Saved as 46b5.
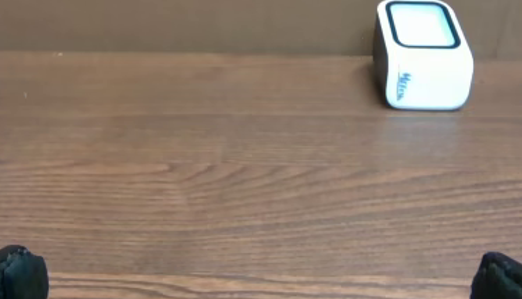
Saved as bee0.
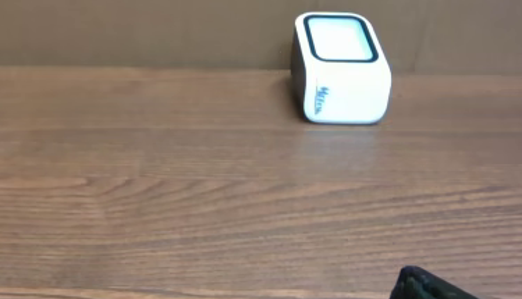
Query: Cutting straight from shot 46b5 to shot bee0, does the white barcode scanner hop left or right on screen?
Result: Left.
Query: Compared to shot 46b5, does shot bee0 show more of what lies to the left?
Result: No.
